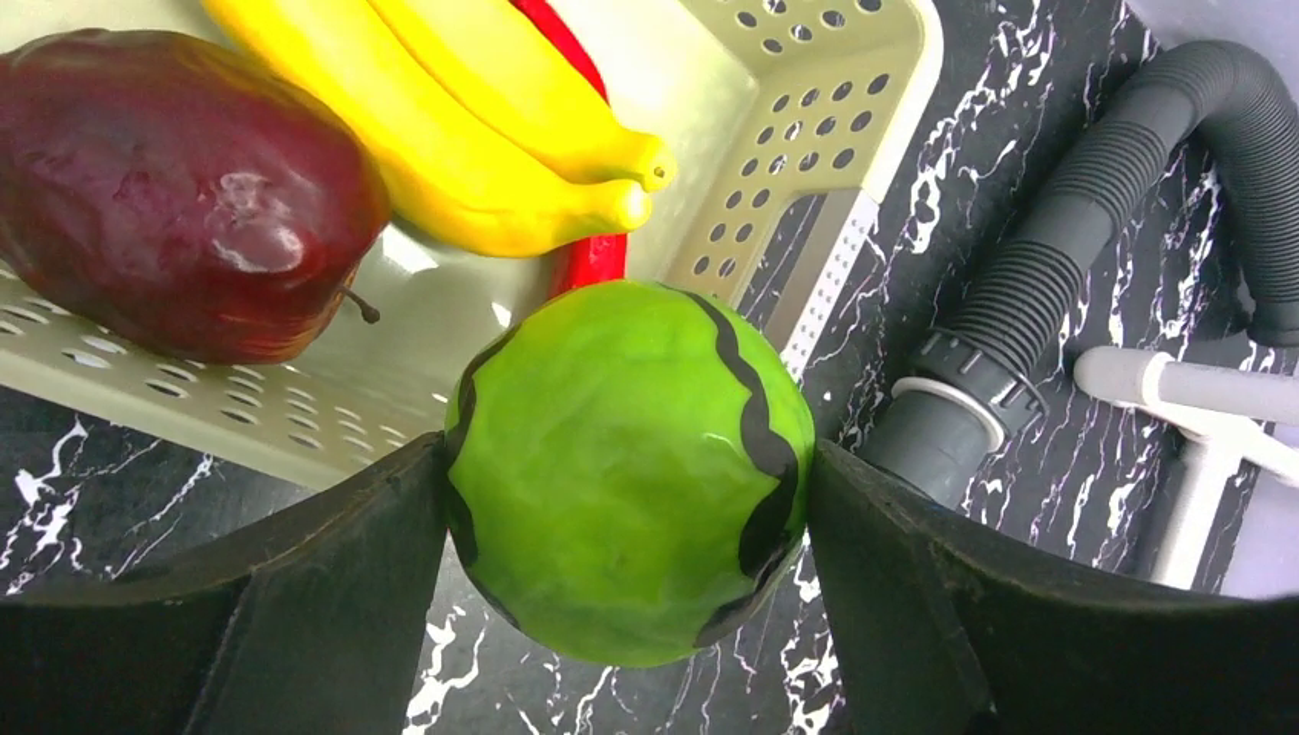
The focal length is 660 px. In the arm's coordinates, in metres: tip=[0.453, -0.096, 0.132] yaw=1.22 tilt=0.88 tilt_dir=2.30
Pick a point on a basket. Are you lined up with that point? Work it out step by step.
Basket: pixel (782, 84)
Spot straight below the gripper: (627, 452)
Gap right in the image ~ 0.116 m
Gap up in the image ~ 0.118 m
Image right, in the arm's axes = (cos(yaw), sin(yaw)) = (cos(1.22), sin(1.22)) = (0.344, 0.939)
Image up, in the arm's axes = (-sin(yaw), cos(yaw)) = (-0.939, 0.344)
Move = gap right * image right + gap up * image up = 0.116 * (0.344, 0.939) + 0.118 * (-0.939, 0.344) = (-0.071, 0.150) m
Goal = tip + move = (0.453, -0.096) + (-0.071, 0.150) = (0.382, 0.054) m
Distance to move = sqrt((-0.071)**2 + 0.150**2) = 0.166 m
Lined up (within 0.02 m)? 0.166 >= 0.02, so no
